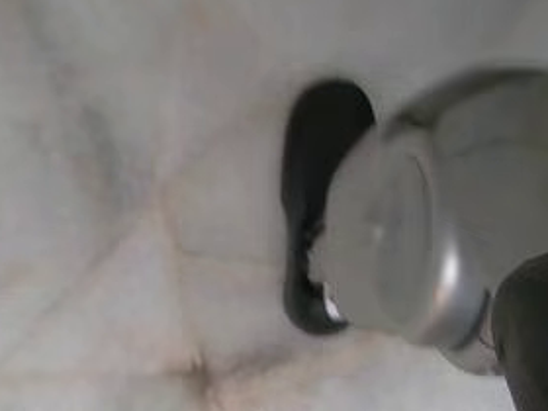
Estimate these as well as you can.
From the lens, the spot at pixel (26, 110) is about 57.0 centimeters away.
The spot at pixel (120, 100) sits 57.6 centimeters from the camera.
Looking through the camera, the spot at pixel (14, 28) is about 56.6 centimeters away.
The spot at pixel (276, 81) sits 58.5 centimeters from the camera.
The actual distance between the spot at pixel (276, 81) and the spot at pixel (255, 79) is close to 1.6 centimeters.
